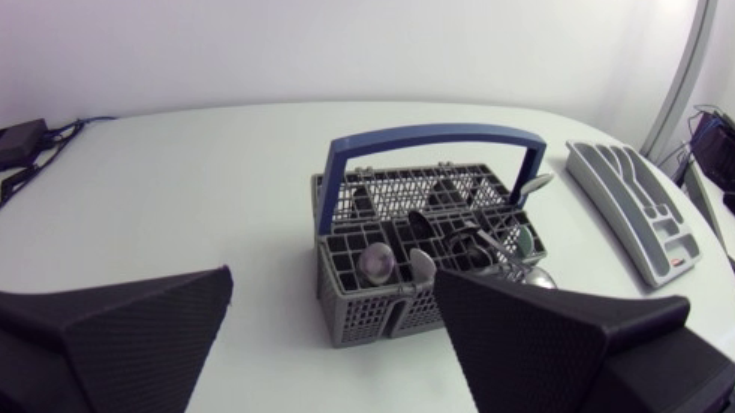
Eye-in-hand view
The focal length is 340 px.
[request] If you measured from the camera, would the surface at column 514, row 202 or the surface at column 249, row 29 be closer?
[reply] The surface at column 514, row 202.
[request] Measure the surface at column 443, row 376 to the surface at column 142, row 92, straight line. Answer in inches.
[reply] 29.5 in.
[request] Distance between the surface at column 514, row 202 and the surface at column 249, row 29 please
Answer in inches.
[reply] 21.9 in.
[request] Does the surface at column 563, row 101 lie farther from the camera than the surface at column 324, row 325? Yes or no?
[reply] Yes.
